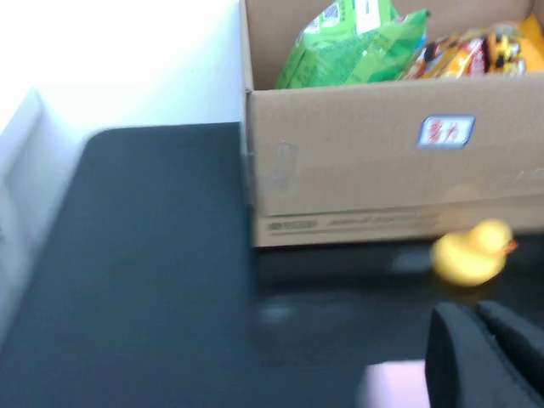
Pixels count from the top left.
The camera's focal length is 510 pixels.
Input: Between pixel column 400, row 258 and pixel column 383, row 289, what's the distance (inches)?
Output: Pixel column 400, row 258 and pixel column 383, row 289 are 1.5in apart.
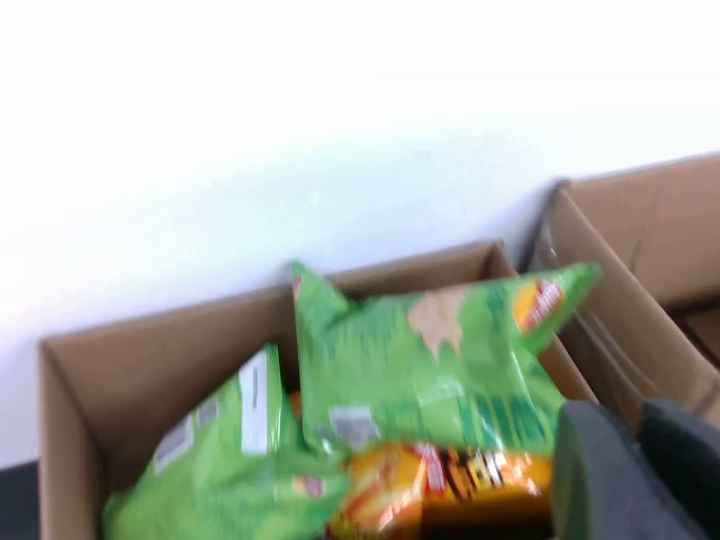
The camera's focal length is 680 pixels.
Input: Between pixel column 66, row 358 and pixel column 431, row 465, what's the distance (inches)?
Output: Pixel column 66, row 358 and pixel column 431, row 465 are 9.3in apart.
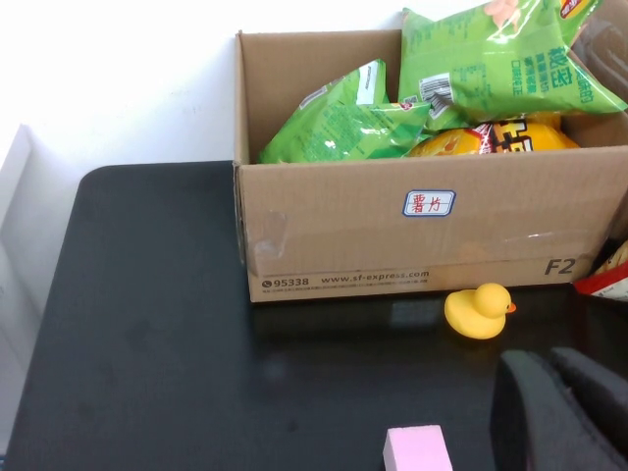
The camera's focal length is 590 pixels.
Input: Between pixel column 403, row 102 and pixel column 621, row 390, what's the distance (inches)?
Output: Pixel column 403, row 102 and pixel column 621, row 390 are 17.7in apart.
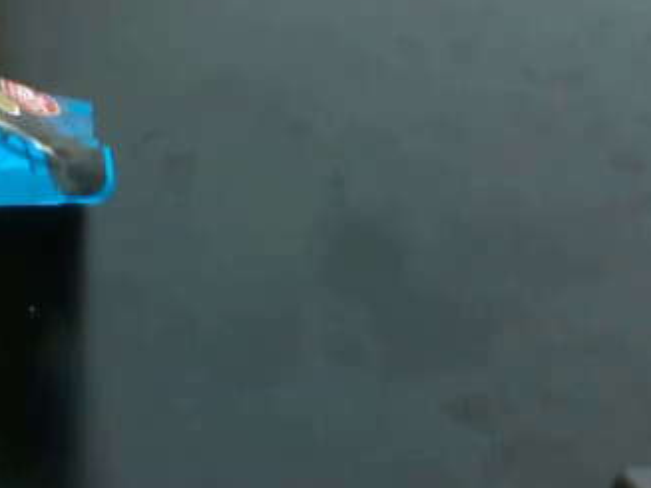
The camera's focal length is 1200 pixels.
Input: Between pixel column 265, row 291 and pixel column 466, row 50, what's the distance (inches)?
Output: Pixel column 265, row 291 and pixel column 466, row 50 are 7.7in apart.
